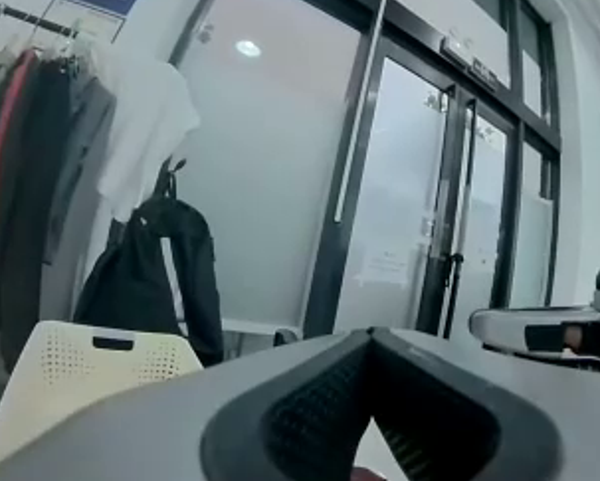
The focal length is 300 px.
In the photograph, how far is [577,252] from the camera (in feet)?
7.170

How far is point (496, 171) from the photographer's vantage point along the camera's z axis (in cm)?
199.9

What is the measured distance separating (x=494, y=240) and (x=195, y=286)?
2.162 metres

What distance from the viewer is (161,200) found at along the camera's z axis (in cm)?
76.8

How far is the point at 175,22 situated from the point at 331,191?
40.17 inches

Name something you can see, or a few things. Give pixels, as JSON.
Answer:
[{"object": "basket", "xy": [92, 381]}]

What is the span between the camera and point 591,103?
7.511 ft

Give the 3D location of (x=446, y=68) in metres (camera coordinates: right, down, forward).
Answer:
(1.004, -1.207, 1.702)

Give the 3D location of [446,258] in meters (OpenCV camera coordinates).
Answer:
(0.940, 0.139, 1.800)

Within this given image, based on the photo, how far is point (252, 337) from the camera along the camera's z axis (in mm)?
1525

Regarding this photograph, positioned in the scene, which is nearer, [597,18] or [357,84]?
[357,84]

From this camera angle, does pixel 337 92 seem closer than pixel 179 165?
No

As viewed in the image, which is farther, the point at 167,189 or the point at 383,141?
the point at 383,141

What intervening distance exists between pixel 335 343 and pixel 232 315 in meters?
1.395

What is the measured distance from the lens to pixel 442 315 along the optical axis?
181.6 cm

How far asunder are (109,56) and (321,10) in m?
1.268

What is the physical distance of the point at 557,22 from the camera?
2249 millimetres

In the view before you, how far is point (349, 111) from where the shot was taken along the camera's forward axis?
4.894 feet
